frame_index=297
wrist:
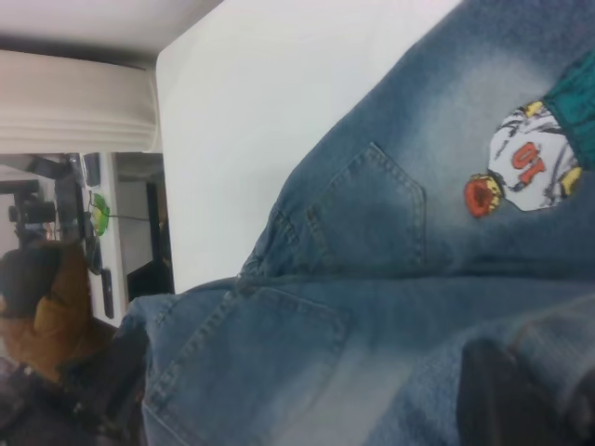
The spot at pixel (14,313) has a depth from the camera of 189.9 cm.
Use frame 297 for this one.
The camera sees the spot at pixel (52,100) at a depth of 92.1 cm.
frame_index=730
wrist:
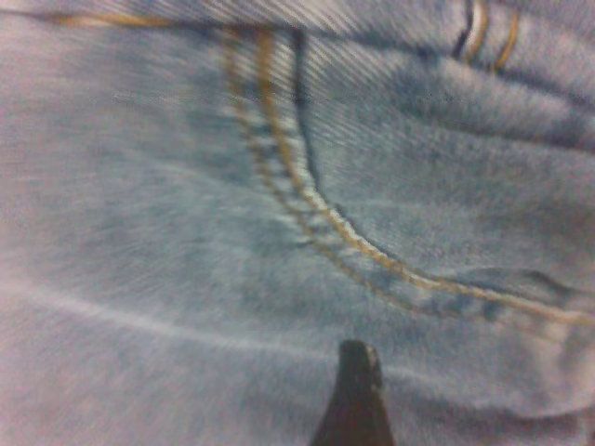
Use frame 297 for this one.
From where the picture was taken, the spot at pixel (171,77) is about 85.3 cm away.
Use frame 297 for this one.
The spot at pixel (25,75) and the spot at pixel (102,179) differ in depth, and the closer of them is the spot at pixel (25,75).
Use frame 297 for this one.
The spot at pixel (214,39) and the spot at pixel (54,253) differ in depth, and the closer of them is the spot at pixel (214,39).
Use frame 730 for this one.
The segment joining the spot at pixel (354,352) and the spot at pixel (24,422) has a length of 18.5 cm.
